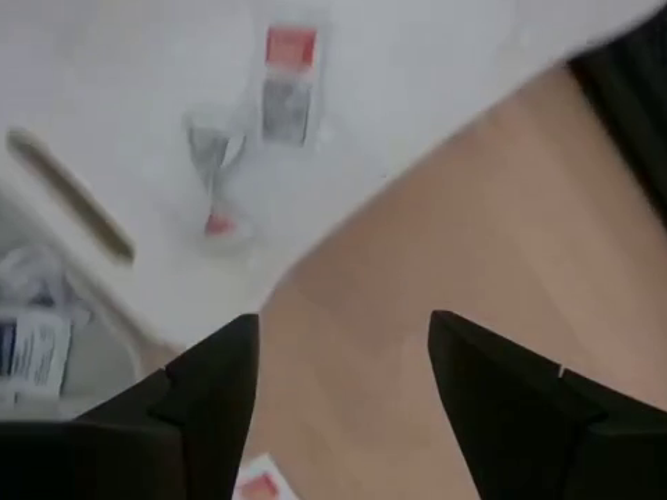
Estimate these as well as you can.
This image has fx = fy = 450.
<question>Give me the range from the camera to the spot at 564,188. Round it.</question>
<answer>0.22 metres.</answer>
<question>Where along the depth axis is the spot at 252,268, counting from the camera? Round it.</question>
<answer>0.21 metres.</answer>
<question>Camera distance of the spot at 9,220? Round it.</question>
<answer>0.20 metres.</answer>
